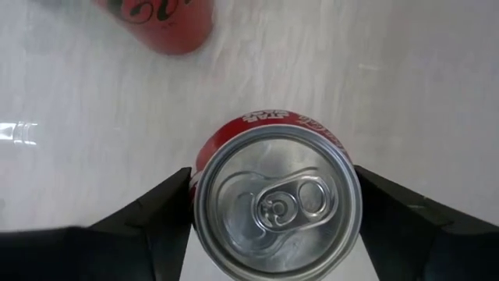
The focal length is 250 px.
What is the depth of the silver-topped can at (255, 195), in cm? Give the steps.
Real size: about 5.5 cm
Endpoints: (195, 195), (360, 195)
Size in pixels = 360 - 195 = 165 px
Distance = focal length * real size / size in pixels = 250 * 5.5 / 165 = 8.3 cm
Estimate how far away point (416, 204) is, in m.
0.069
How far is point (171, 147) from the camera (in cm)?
20.3
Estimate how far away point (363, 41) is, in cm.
20.4
